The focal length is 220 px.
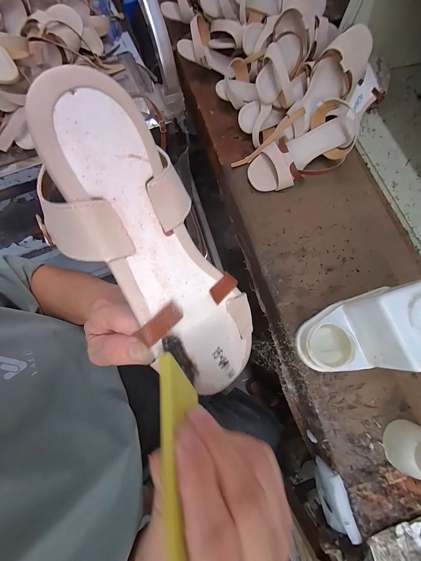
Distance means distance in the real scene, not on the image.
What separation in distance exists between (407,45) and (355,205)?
17.05 inches

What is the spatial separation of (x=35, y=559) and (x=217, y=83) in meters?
0.735

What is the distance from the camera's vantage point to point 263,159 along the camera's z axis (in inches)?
17.87

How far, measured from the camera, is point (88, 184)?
0.110m

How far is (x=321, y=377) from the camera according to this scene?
1.214 ft

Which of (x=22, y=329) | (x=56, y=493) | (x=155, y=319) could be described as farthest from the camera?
(x=22, y=329)

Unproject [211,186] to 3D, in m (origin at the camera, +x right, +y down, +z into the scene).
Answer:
(0.003, -0.531, 1.262)

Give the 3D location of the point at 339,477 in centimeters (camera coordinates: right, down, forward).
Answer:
(19.5, 29.7, 33.8)

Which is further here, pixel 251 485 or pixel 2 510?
pixel 2 510

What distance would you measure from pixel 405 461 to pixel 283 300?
28.1 cm

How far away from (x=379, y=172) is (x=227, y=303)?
1.713ft

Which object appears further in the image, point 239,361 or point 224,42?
point 224,42

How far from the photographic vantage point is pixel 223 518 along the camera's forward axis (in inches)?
3.66

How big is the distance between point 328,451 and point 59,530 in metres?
0.358

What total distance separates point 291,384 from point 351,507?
0.174 m

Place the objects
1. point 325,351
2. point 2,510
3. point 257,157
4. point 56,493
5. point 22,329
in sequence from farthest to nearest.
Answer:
point 257,157, point 325,351, point 22,329, point 56,493, point 2,510

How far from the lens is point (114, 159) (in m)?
0.113

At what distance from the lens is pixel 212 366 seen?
0.184 m

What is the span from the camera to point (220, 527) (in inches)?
3.57

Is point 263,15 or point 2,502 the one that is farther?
point 263,15

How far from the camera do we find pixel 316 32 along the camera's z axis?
0.492m

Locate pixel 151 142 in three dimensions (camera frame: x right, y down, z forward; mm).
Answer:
(-31, -73, 119)

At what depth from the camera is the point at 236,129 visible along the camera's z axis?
494 millimetres
